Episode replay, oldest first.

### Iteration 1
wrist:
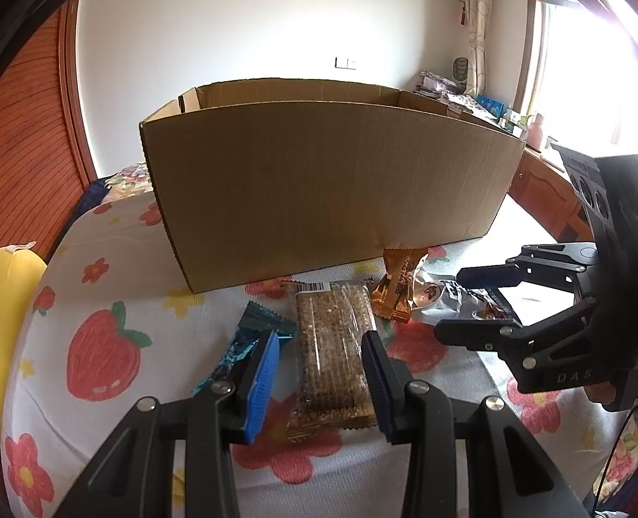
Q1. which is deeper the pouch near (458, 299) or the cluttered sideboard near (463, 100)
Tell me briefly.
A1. Probably the cluttered sideboard.


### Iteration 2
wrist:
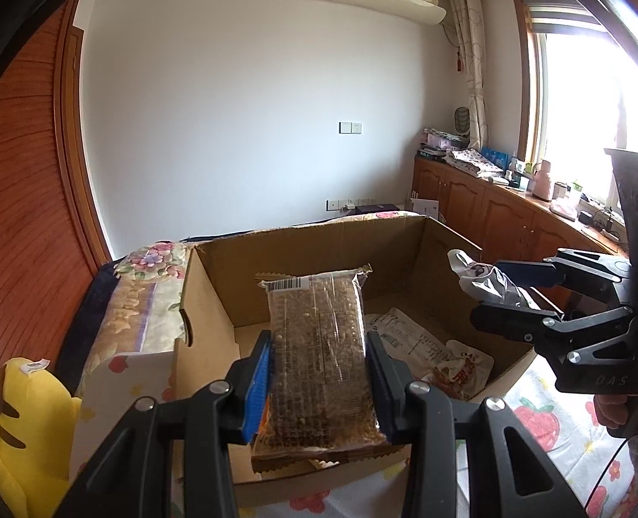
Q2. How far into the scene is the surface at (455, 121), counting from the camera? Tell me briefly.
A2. Close to 181.9 centimeters.

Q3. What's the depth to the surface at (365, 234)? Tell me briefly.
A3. Maybe 31.9 centimeters.

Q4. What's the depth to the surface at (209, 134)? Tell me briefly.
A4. Looks like 147.4 centimeters.


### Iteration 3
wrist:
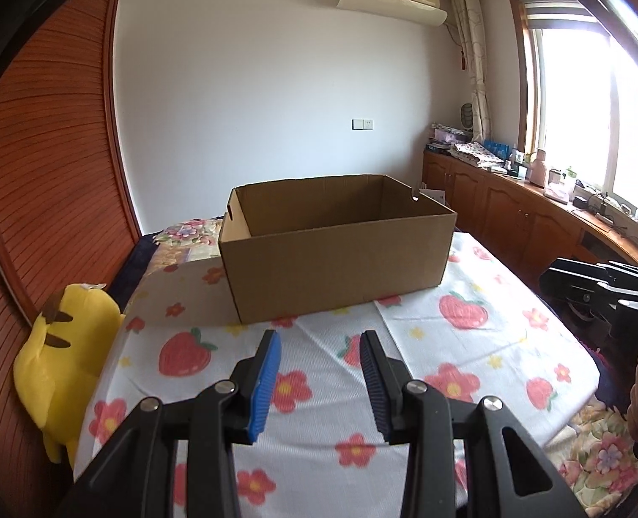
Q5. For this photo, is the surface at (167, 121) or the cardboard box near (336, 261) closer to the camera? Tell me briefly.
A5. It's the cardboard box near (336, 261).

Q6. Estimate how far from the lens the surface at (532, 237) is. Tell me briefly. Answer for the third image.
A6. Around 109.7 centimeters.

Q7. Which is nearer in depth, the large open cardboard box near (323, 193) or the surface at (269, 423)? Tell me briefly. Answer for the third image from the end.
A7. The surface at (269, 423).

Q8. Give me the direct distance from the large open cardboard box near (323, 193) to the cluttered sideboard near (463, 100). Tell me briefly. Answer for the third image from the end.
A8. Roughly 192.3 centimeters in a straight line.

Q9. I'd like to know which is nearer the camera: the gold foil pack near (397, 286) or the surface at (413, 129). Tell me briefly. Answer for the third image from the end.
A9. The closer one is the surface at (413, 129).

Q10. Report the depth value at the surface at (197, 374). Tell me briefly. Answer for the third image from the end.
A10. I'd estimate 12.8 centimeters.

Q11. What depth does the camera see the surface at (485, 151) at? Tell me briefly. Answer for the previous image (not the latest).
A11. 150.3 centimeters.

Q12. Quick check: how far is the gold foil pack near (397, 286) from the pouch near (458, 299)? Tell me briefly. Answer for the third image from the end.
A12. I'd say 4.6 centimeters.

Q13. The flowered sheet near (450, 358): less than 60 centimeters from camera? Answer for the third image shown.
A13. Yes

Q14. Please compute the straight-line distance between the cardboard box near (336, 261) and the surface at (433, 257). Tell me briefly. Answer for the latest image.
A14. My estimate is 14.7 centimeters.

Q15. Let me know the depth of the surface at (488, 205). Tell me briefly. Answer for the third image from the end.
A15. Around 21.6 centimeters.

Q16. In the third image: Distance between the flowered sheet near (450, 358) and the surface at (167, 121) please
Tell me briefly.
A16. ~216.1 centimeters

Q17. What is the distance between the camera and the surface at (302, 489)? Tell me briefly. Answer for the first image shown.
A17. Roughly 8.7 centimeters.

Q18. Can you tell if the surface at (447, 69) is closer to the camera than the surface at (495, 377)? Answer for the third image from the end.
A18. No

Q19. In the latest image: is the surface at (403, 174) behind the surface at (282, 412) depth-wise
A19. Yes

